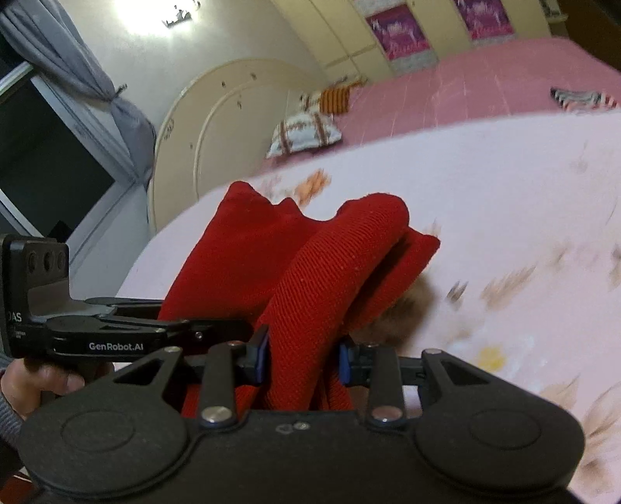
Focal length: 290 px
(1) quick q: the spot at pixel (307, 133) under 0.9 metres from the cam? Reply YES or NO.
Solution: NO
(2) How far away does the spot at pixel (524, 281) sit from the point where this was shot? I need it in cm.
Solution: 18.3 centimetres from the camera.
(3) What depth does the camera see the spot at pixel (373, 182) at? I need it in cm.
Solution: 38.5 centimetres from the camera.
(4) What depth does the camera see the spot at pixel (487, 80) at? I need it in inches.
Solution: 33.2 inches from the camera.
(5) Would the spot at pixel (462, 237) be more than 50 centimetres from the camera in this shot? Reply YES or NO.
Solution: NO
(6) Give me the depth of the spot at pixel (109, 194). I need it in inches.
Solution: The spot at pixel (109, 194) sits about 42.9 inches away.
